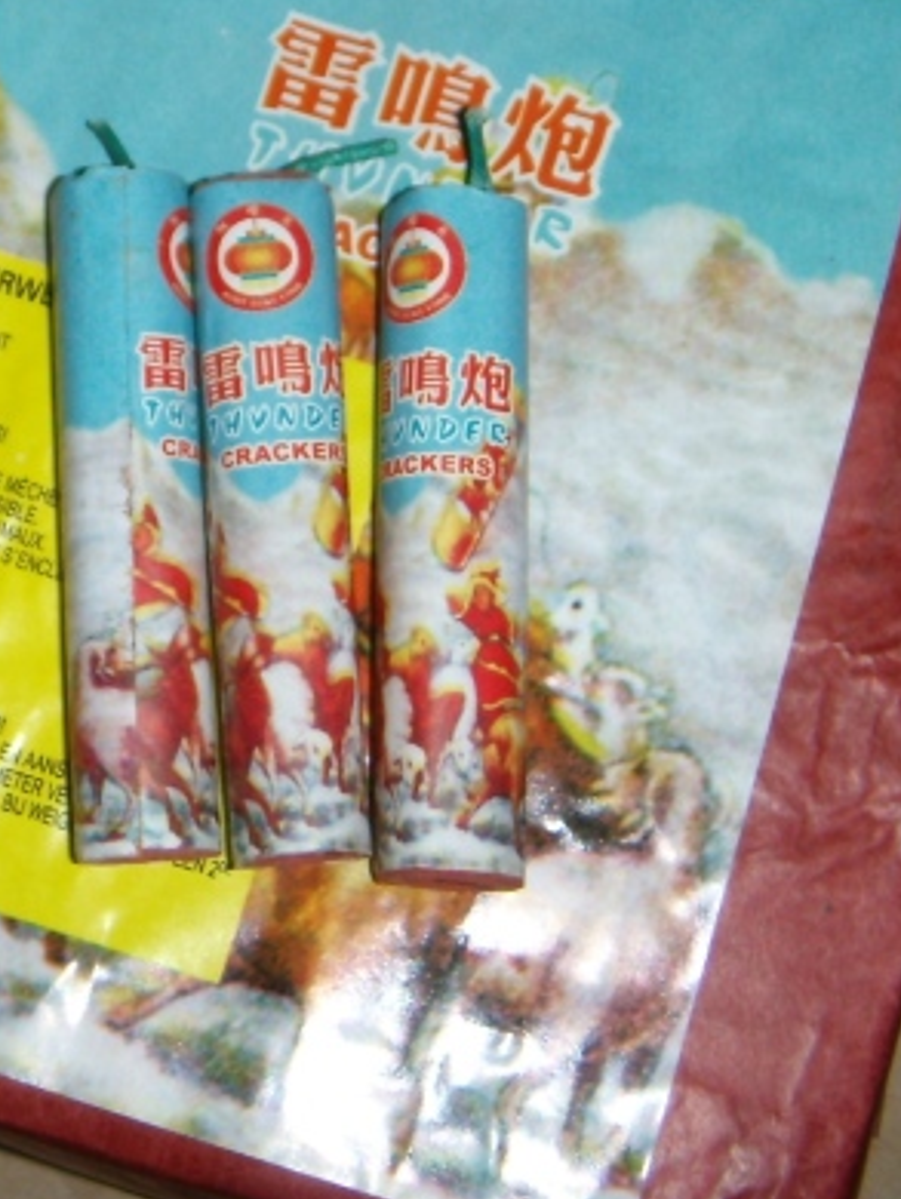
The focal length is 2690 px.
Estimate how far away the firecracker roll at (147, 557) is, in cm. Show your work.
Opposite edges: (116, 168), (147, 859)
Actual size ≈ 8.6 cm
Size in the image = √((147 − 116)² + (859 − 168)²) = 692 px
Distance = focal length × actual size / size in the image = 2690 × 8.6 / 692 = 33.4 cm
